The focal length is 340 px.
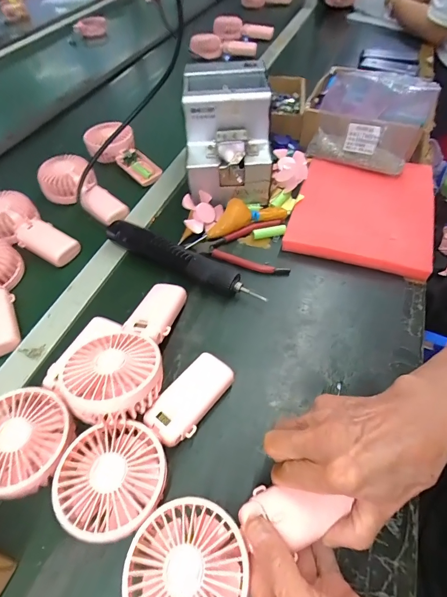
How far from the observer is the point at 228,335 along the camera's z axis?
40.9cm

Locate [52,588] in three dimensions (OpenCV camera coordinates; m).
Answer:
(-0.135, 0.228, 0.265)

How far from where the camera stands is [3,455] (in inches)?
11.23

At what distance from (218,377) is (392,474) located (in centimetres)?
17.2

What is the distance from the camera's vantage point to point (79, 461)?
11.14 inches

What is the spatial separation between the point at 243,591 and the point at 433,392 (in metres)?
0.196

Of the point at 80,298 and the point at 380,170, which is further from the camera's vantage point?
the point at 380,170

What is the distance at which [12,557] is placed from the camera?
276 mm

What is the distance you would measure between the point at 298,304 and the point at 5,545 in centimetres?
37.4

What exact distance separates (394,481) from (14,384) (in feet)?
1.239

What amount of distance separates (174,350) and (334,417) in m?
0.198

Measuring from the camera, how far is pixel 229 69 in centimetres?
49.9

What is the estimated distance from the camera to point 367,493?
0.229 metres

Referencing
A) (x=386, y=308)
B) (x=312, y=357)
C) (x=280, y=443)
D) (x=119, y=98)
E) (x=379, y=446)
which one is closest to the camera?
(x=379, y=446)

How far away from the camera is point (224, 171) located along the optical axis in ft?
1.578

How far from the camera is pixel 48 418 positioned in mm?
303

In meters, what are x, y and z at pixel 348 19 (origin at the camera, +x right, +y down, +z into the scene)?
(0.374, -0.831, 1.002)

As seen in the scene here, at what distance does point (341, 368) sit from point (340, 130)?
1.456ft

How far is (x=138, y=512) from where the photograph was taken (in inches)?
10.16

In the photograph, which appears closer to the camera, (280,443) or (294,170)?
(280,443)

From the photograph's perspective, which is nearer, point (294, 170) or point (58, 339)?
point (58, 339)

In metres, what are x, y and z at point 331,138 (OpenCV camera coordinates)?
(0.179, -0.266, 0.558)

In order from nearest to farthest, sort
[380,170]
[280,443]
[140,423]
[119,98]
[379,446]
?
[379,446], [280,443], [140,423], [380,170], [119,98]
